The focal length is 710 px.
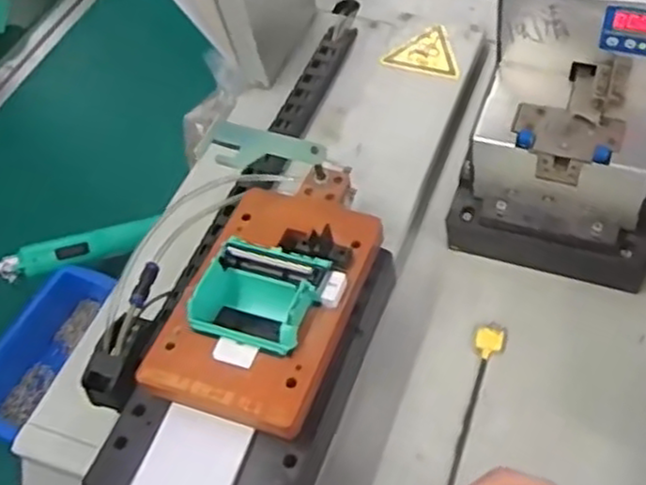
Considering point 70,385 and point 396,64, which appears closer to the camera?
point 70,385

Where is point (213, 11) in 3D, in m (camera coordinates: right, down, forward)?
(-0.092, -0.199, 0.619)

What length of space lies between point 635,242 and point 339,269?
0.706 ft

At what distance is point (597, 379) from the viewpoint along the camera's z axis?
0.467 metres

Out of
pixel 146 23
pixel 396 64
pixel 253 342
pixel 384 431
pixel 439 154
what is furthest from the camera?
pixel 146 23

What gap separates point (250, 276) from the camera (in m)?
0.462

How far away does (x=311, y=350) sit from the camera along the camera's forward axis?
423 millimetres

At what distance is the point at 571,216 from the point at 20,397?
0.493m

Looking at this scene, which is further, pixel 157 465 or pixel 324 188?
pixel 324 188

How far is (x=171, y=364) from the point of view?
43.7cm

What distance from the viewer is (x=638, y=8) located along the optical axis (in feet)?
1.388

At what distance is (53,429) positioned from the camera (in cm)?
52.0

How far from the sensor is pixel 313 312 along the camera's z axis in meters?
0.437

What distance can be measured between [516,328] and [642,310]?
9.4 centimetres

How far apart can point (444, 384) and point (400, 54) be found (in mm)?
322

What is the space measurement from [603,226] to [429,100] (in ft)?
0.686

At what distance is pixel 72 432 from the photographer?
518mm

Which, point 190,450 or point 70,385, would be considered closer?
point 190,450

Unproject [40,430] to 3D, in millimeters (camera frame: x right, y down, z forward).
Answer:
(-189, 128, 524)

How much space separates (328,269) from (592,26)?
0.778ft

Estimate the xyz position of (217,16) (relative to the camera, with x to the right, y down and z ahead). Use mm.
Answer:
(-89, -197, 624)

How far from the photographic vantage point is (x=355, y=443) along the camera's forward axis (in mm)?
481

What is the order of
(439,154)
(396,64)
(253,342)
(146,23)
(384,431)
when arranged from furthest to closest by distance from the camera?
(146,23), (396,64), (439,154), (384,431), (253,342)
